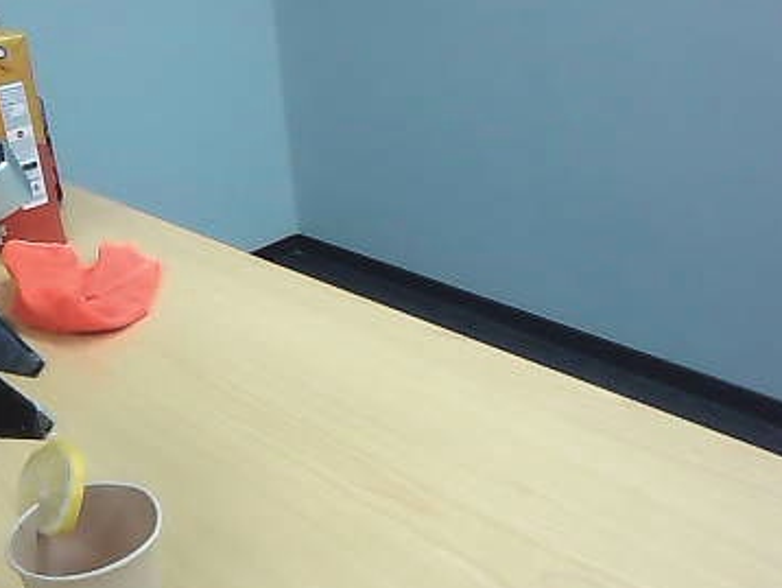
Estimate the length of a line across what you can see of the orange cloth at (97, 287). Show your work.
Physical span ≈ 13.6 cm
Opposite edges: (14, 287), (160, 287)
Span in the image = 160 − 14 = 146 px
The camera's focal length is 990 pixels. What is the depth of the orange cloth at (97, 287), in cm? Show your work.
Depth = focal length × physical span ÷ span in the image = 990 × 13.6 ÷ 146 = 92.2 cm
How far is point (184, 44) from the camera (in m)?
2.473
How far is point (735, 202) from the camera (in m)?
1.829
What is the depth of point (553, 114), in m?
2.064
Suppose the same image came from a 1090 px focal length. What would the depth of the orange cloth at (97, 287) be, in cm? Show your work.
Depth = focal length × physical span ÷ span in the image = 1090 × 13.6 ÷ 146 = 101.5 cm
